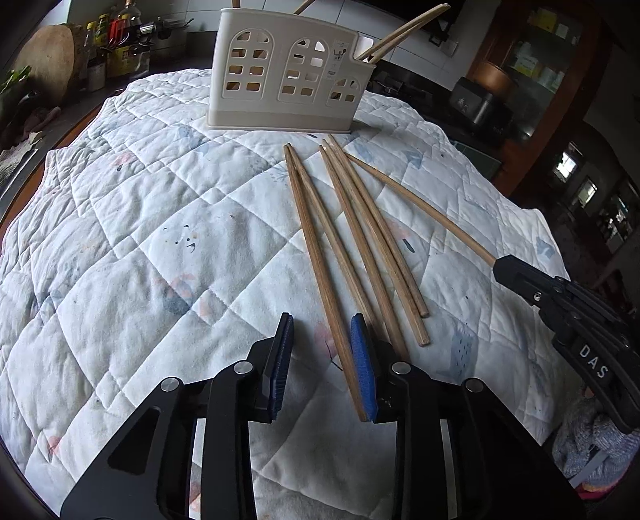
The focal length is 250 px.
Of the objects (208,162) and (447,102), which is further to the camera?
(447,102)

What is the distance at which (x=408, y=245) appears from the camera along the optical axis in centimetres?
19.6

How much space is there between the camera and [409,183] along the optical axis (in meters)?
0.269

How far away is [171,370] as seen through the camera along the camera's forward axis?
0.310 feet

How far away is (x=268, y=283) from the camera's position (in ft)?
0.459

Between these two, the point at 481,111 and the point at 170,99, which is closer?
the point at 170,99

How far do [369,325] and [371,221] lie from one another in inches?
3.51

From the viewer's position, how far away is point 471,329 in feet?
0.524

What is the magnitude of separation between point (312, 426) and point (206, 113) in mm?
349

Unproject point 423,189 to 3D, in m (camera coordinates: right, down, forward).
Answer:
(0.122, -0.084, 0.272)

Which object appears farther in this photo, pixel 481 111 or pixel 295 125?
pixel 481 111

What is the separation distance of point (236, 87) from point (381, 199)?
196 mm

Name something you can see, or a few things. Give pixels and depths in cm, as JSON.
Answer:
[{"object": "holder", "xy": [288, 72], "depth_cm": 20.7}]

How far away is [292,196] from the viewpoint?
0.629 ft

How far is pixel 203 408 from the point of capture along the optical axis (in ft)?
0.205

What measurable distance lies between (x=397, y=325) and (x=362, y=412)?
56 mm

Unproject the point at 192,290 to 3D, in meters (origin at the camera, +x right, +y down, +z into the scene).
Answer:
(-0.073, 0.018, 0.124)

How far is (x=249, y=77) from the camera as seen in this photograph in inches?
7.83
